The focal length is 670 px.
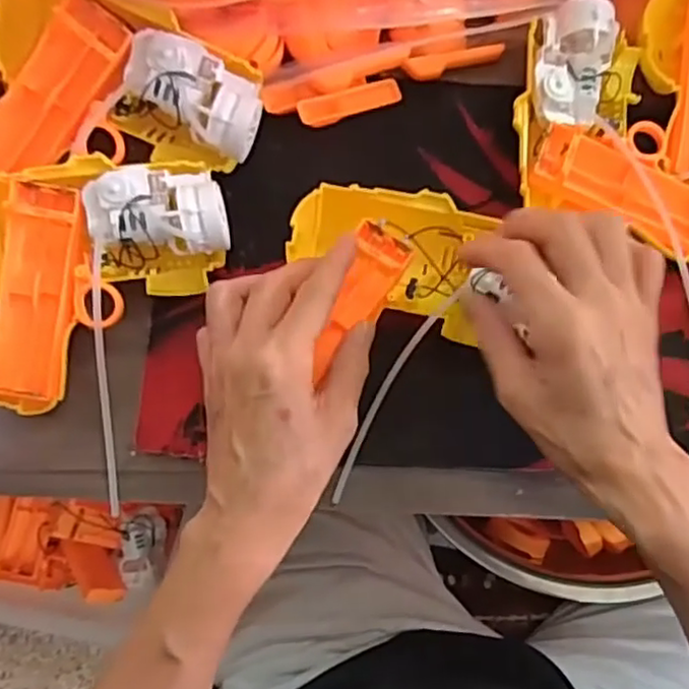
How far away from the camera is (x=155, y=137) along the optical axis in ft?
1.317

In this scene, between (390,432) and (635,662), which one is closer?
(390,432)

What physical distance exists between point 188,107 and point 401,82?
0.129 m

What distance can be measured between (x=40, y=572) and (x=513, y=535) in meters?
0.416

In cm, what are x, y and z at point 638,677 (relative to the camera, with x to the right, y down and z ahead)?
(21.9, 24.8, 45.0)

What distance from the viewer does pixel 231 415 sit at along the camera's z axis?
313mm

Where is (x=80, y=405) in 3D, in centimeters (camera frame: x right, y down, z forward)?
(-14.1, 3.6, 37.9)

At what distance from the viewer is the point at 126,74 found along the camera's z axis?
1.259 feet

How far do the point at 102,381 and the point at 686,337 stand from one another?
33.4 cm

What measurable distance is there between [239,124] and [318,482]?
0.638 feet

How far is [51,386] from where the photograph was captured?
0.375m

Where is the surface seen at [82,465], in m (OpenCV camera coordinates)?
(-0.142, 0.069, 0.380)

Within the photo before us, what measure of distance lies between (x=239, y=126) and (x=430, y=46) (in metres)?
0.127

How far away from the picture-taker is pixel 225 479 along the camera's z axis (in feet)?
1.023

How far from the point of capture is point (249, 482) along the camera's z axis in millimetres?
304

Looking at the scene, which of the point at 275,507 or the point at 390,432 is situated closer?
the point at 275,507

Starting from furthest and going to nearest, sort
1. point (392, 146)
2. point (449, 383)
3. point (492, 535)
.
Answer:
point (492, 535)
point (392, 146)
point (449, 383)

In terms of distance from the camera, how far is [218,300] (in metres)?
0.344

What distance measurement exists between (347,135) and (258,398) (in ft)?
0.630

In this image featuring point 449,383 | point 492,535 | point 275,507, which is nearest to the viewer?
point 275,507

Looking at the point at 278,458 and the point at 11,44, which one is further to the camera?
the point at 11,44

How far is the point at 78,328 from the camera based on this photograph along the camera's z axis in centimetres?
37.7

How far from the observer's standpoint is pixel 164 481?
38.9 cm
